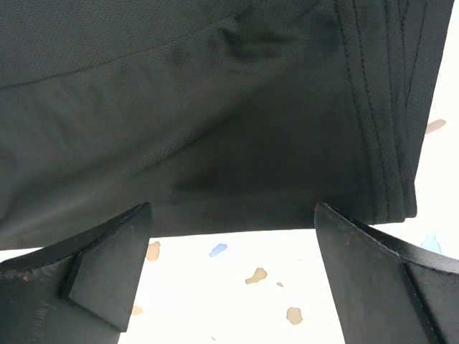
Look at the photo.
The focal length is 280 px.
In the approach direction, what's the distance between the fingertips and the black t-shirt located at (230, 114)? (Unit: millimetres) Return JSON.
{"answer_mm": 34}
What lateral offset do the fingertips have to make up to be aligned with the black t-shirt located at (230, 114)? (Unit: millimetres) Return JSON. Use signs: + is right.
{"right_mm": -1}
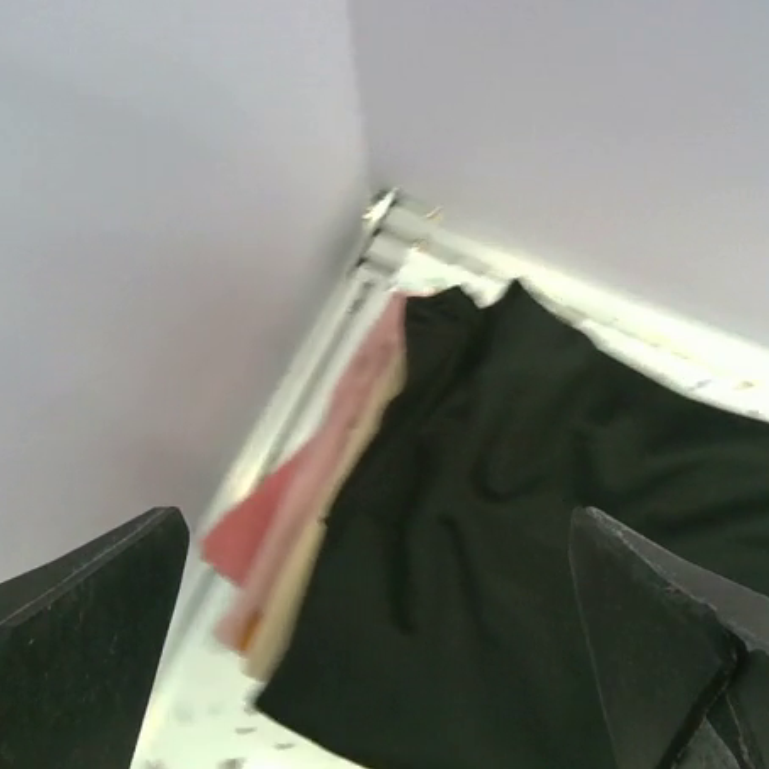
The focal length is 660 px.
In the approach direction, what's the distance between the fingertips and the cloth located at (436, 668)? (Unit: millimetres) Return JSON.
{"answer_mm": 28}
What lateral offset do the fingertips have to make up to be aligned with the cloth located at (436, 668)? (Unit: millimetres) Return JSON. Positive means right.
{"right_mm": 19}
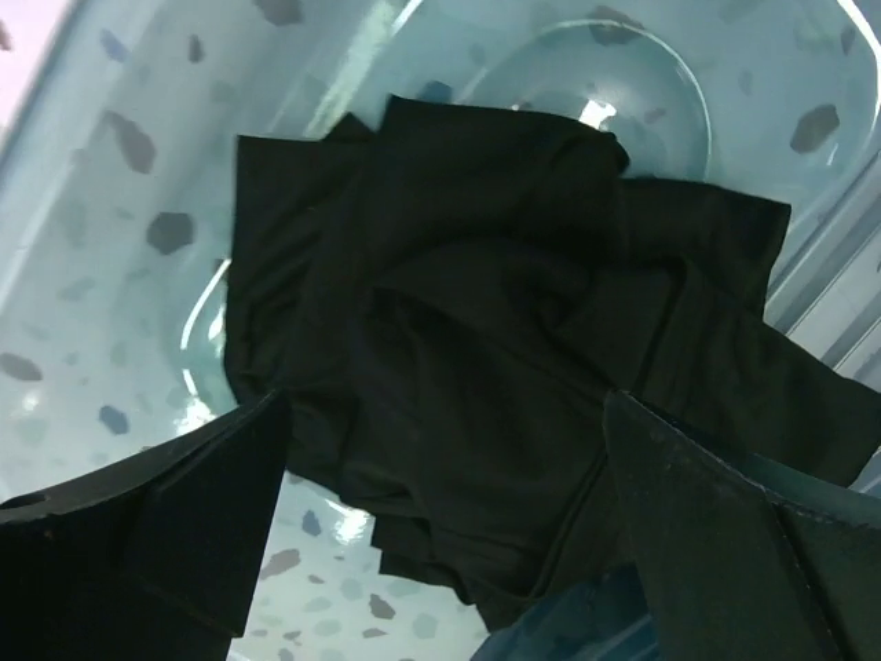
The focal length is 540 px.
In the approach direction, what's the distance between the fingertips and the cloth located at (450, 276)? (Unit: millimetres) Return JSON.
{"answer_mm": 39}
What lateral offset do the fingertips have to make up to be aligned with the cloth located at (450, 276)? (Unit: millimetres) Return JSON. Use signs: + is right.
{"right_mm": 1}
